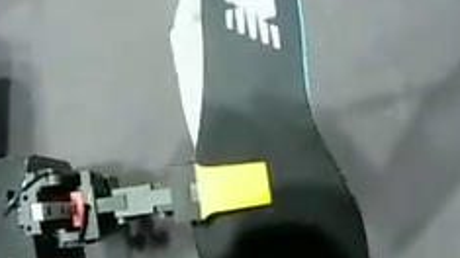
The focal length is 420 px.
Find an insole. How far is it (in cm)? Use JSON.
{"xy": [278, 104], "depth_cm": 21.8}
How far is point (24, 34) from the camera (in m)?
0.42
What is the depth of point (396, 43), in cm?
43.7
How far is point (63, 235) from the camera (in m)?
0.19
